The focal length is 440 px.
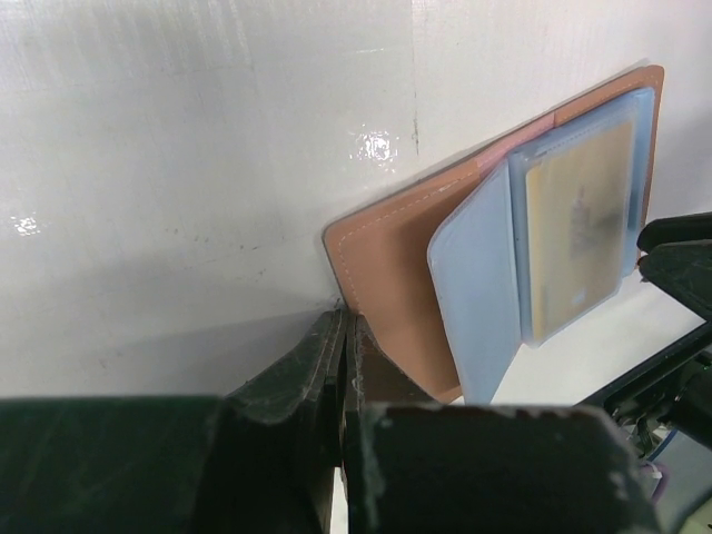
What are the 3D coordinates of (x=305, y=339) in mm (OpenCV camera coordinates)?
(-12, 18, 112)

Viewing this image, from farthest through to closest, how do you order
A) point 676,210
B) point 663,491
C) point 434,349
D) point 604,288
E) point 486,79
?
point 663,491 > point 676,210 > point 604,288 > point 434,349 > point 486,79

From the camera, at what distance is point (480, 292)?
0.15m

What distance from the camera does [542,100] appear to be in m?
0.15

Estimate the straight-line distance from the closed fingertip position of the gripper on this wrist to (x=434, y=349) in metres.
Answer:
0.04

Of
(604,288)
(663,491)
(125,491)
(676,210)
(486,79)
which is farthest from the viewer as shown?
(663,491)

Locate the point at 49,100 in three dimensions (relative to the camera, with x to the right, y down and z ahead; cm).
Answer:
(-6.3, -3.5, 9.0)

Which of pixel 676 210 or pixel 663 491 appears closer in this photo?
pixel 676 210

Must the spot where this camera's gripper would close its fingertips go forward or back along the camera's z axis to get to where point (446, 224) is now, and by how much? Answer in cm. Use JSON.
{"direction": "back", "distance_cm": 2.3}

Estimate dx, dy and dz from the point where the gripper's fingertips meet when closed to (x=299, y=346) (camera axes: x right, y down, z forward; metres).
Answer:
(-0.009, 0.003, -0.042)

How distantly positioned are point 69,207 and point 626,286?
0.27 m

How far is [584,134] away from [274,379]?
0.14m

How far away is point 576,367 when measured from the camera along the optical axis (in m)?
0.25

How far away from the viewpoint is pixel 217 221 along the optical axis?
11.7 cm

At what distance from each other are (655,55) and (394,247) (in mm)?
140

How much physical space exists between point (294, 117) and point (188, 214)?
0.123 ft

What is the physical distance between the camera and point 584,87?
16.2cm

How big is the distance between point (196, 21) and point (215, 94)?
1.5 centimetres

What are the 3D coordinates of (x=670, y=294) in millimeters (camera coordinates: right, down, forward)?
(110, 8, 148)

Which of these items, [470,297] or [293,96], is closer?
[293,96]

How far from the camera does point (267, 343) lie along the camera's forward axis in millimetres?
140

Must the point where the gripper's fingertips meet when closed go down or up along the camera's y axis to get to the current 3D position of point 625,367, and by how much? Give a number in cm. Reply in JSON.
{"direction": "down", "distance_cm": 5.0}

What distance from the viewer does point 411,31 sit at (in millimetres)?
121

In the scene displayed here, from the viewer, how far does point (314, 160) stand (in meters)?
0.12

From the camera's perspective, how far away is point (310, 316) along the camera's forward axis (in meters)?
0.14

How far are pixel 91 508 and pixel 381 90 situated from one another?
119mm

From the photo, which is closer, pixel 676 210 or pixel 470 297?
pixel 470 297
